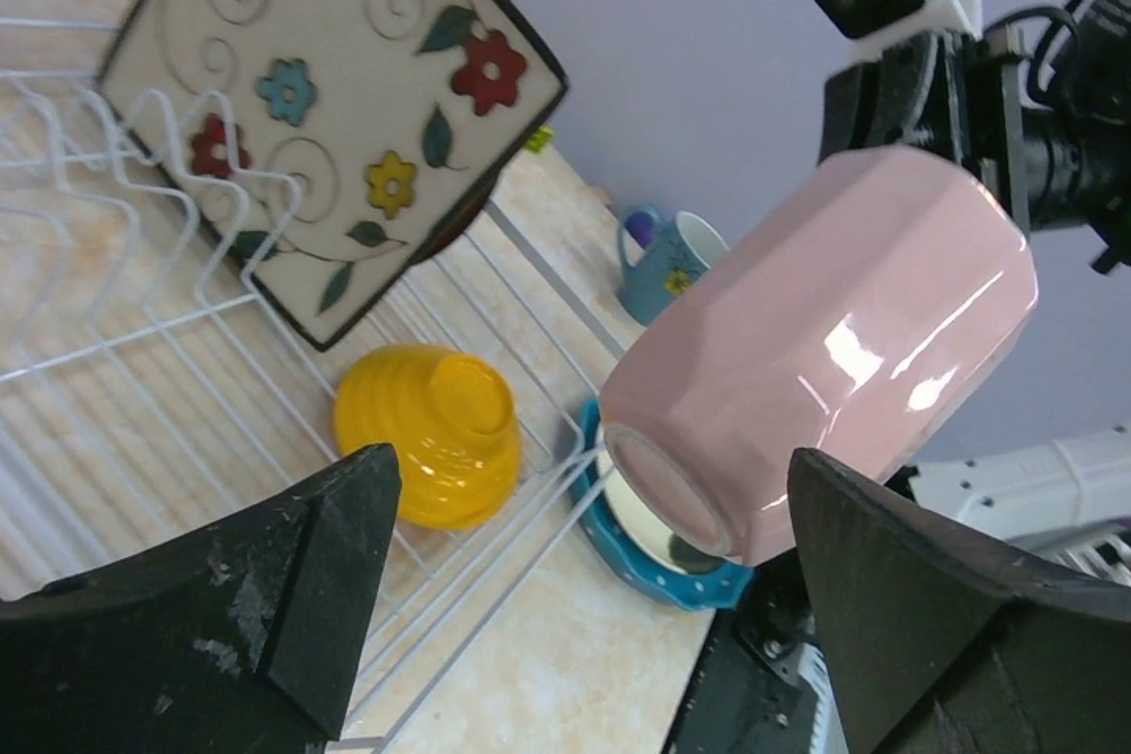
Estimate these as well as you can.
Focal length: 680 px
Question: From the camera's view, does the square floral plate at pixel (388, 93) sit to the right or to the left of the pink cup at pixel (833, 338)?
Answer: Left

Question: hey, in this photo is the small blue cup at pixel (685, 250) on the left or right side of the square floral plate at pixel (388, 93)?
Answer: Right

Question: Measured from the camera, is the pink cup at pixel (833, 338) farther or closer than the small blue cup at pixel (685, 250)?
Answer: Closer

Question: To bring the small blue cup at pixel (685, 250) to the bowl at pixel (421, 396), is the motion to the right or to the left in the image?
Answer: Left

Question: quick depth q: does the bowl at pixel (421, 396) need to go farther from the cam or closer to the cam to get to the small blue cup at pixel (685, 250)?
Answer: Farther

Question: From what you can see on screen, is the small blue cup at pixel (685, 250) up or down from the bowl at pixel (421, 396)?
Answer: Up

